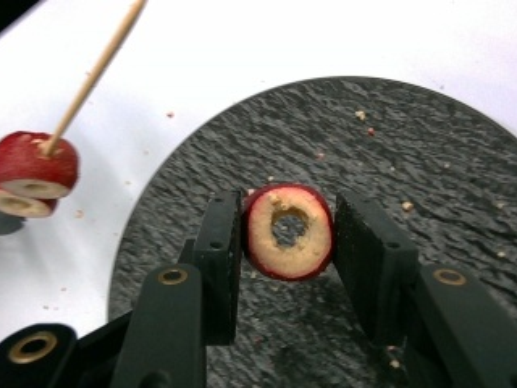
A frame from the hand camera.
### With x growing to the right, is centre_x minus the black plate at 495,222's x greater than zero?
no

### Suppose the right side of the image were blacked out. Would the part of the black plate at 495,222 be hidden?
yes

